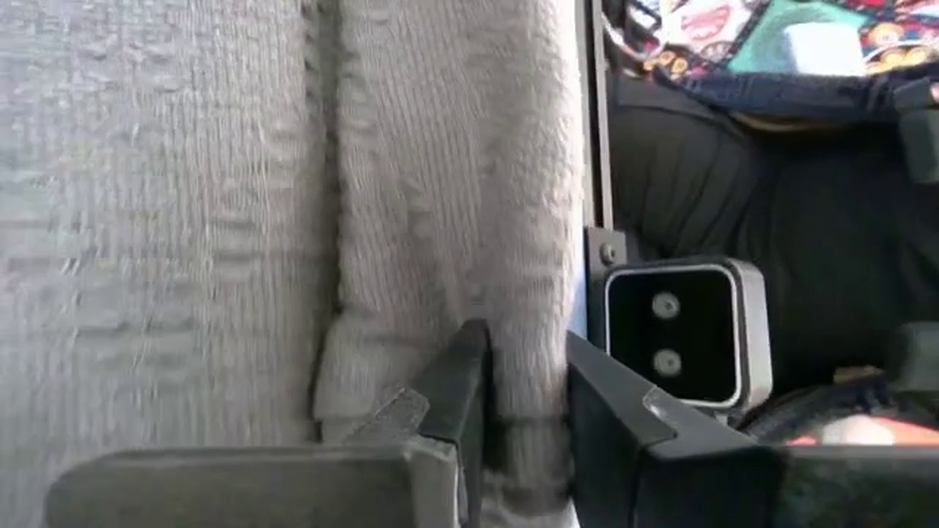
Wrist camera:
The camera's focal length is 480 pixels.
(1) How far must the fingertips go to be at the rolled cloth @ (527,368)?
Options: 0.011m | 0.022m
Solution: 0.022m
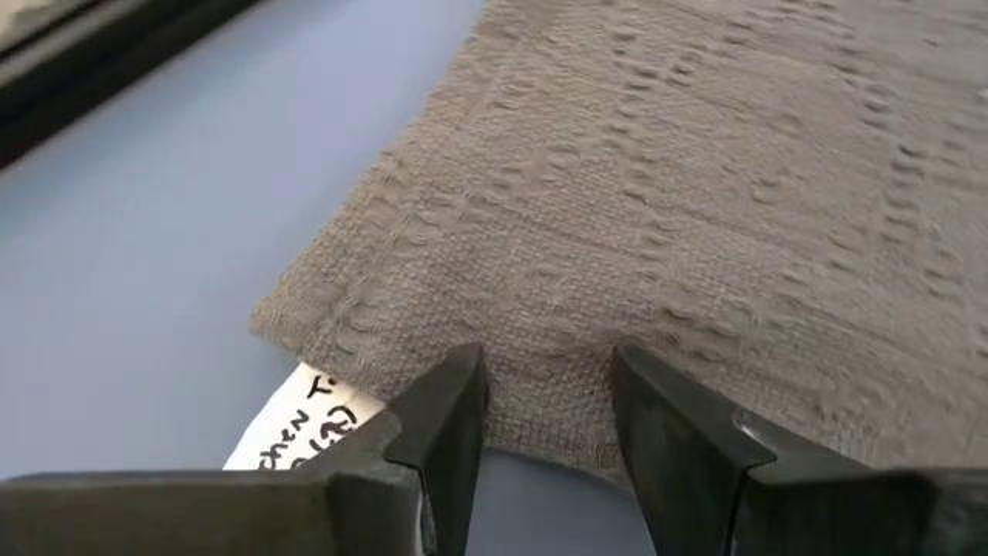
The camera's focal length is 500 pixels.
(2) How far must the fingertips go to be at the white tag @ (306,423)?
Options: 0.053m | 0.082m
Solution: 0.053m
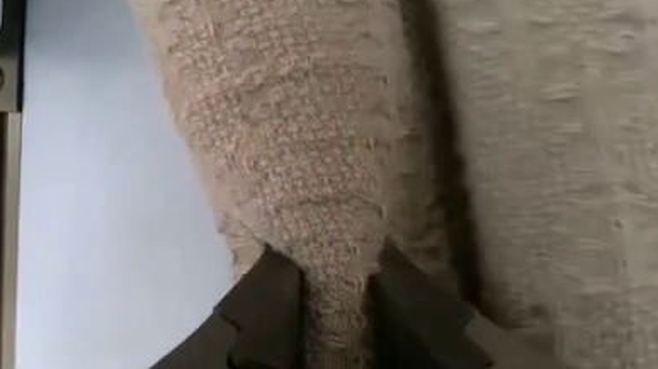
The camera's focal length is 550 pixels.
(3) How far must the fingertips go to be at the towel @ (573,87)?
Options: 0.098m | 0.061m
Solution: 0.061m
